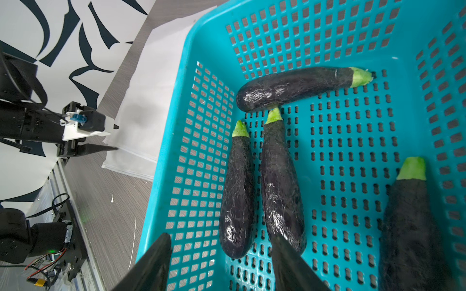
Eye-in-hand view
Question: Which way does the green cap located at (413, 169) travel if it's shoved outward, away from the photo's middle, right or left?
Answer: Right

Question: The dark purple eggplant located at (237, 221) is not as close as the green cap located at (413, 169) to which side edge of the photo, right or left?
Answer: Right

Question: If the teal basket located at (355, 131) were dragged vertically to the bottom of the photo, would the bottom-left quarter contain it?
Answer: No

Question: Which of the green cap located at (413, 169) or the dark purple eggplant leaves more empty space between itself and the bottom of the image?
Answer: The green cap

